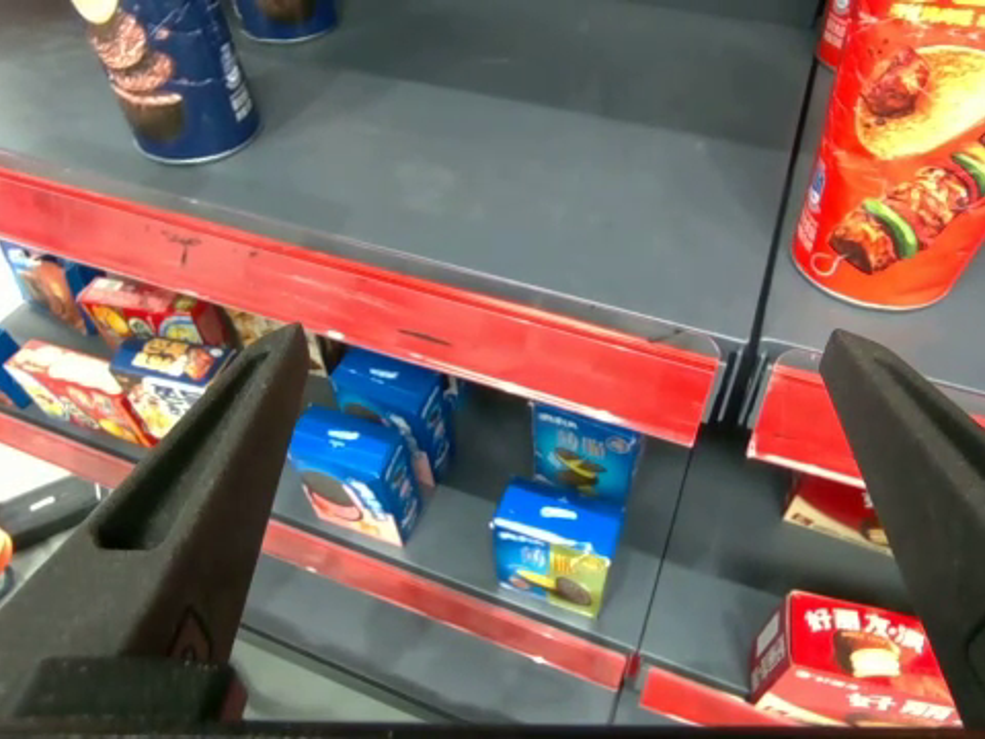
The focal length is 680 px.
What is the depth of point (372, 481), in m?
0.53
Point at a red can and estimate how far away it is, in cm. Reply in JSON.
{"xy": [965, 74], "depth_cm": 20.6}
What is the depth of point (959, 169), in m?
0.23
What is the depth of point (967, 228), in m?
0.24
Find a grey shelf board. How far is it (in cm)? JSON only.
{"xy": [522, 150], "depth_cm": 36.3}
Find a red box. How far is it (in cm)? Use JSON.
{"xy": [842, 659], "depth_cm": 47.2}
